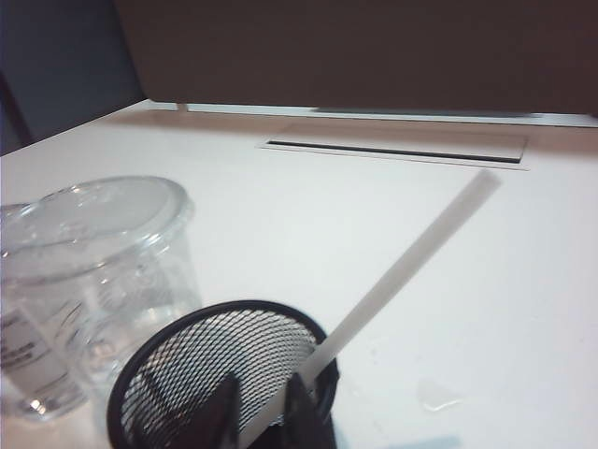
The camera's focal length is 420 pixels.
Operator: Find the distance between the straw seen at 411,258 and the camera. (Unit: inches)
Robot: 14.8 inches
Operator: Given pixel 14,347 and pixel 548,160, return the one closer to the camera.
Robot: pixel 14,347
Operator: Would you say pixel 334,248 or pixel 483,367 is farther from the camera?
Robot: pixel 334,248
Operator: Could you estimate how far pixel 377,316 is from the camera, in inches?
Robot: 12.8 inches
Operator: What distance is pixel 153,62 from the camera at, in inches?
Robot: 35.3 inches
